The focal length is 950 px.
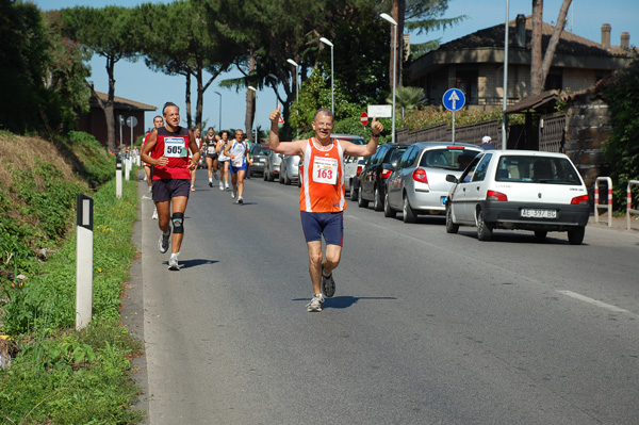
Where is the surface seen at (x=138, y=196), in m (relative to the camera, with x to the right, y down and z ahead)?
(-4.83, -0.43, 25.38)

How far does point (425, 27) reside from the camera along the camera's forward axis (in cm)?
5906

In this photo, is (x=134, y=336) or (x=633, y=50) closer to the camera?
(x=134, y=336)

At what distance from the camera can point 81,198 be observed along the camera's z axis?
6.84 m

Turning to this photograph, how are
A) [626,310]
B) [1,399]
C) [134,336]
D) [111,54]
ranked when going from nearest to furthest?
[1,399], [134,336], [626,310], [111,54]

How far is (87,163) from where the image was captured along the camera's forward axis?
3403cm

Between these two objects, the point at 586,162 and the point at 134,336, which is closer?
the point at 134,336

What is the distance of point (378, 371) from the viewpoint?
6.05 m

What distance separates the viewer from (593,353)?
6.62 meters

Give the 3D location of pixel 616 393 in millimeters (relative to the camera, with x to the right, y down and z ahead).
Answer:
(1721, 1050, 5504)

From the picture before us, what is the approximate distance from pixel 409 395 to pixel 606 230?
46.4ft

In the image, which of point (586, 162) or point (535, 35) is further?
point (535, 35)

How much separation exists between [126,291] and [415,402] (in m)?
4.53

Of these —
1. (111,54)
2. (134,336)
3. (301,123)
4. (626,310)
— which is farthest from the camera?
(111,54)

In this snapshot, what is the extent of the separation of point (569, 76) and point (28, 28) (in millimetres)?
38590

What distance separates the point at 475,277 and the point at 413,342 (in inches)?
152

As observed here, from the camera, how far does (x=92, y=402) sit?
4910 mm

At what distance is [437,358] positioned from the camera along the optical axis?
21.1ft

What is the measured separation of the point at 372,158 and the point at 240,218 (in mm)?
6238

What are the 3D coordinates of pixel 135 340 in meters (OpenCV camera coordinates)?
(-1.31, 0.91, 6.75)

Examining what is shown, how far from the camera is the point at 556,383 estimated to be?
573cm

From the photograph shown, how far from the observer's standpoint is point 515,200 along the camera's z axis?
14977 mm

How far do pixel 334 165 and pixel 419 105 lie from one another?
4269 centimetres
